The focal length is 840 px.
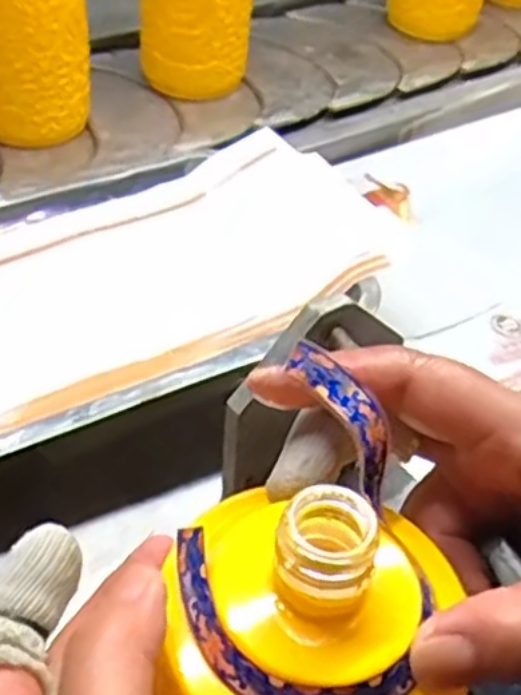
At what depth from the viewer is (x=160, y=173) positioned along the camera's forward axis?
0.566m

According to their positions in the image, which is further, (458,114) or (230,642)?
(458,114)

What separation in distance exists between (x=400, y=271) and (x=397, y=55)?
10.43 inches

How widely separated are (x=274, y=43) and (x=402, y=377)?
0.598m

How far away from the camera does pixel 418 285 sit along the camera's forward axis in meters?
0.639

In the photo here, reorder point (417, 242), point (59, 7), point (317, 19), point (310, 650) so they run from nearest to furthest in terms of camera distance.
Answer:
point (310, 650) < point (59, 7) < point (417, 242) < point (317, 19)

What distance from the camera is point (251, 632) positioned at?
8.23 inches

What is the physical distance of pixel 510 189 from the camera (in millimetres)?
645

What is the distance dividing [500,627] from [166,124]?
544 millimetres

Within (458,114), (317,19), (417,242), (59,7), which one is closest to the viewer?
(59,7)

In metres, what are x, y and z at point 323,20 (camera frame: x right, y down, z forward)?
(0.059, -0.307, 0.809)

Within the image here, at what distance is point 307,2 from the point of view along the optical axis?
835 millimetres

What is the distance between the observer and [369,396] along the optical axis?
0.788ft

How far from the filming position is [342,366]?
0.797ft

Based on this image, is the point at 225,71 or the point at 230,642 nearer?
the point at 230,642

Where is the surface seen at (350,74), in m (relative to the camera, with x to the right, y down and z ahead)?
(0.079, -0.242, 0.762)

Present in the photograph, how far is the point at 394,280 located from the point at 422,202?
2.43 inches

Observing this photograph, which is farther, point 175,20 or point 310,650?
point 175,20

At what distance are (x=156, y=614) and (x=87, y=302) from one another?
1.005ft

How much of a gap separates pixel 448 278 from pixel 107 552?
0.350 m

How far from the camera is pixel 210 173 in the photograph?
21.74 inches

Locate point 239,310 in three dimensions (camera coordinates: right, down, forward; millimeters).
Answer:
(-13, -22, 519)

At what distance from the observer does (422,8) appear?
31.40 inches
